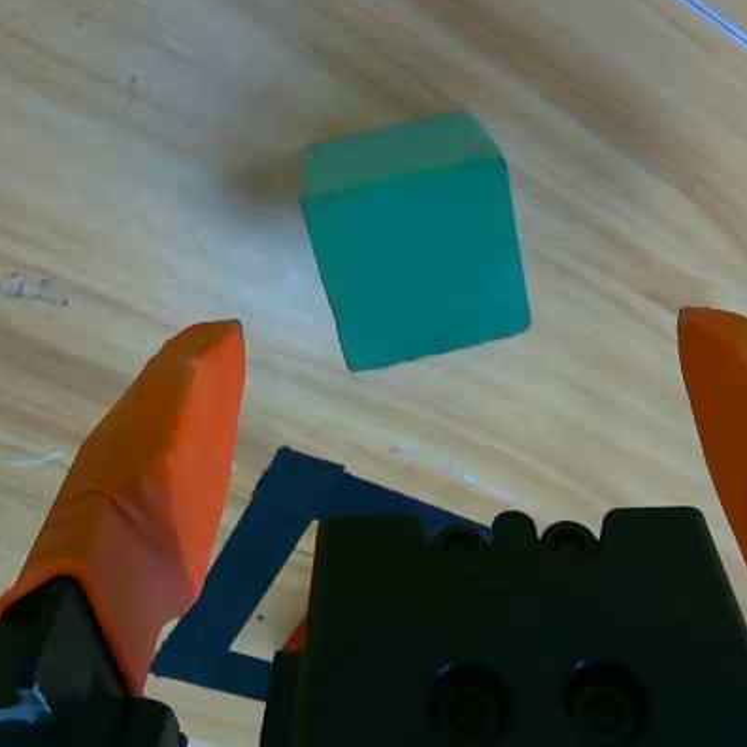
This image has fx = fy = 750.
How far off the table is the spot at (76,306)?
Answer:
0 millimetres
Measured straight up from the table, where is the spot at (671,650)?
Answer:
135 millimetres
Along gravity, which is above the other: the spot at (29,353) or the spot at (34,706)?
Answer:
the spot at (34,706)
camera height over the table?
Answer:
177 millimetres
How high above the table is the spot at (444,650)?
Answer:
133 millimetres
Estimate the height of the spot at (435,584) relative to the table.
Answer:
125 millimetres
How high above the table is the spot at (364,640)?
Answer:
131 millimetres
